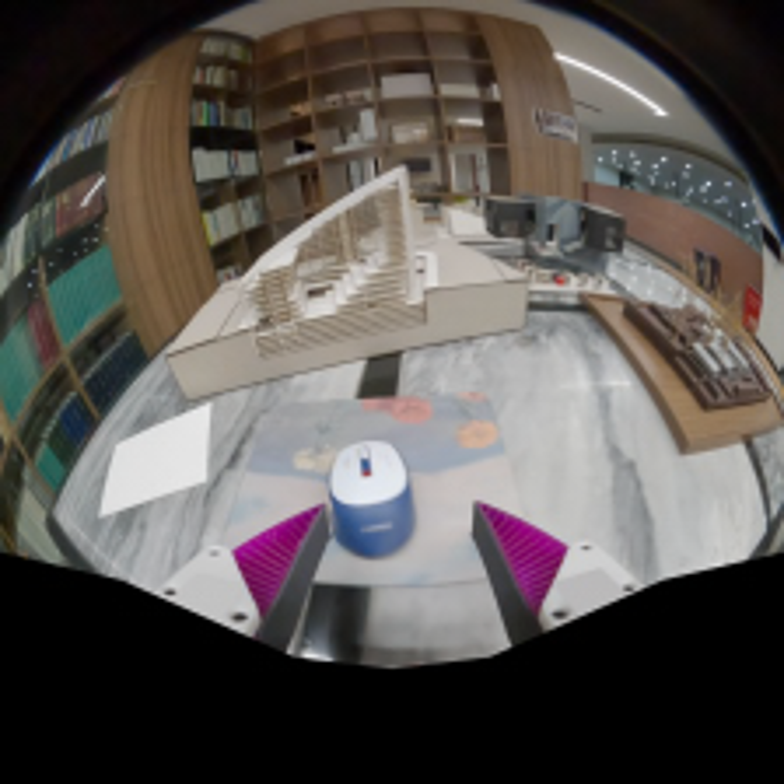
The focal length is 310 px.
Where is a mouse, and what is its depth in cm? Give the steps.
Pixel: (372, 498)
Edges: (330, 498), (411, 498)
Span in the image = 411 - 330 = 81 px
True span ~ 5.8 cm
Depth = focal length * true span / span in the image = 310 * 5.8 / 81 = 22.2 cm
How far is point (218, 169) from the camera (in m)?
1.478
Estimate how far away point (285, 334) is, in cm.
37.7
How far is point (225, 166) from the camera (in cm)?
155.1
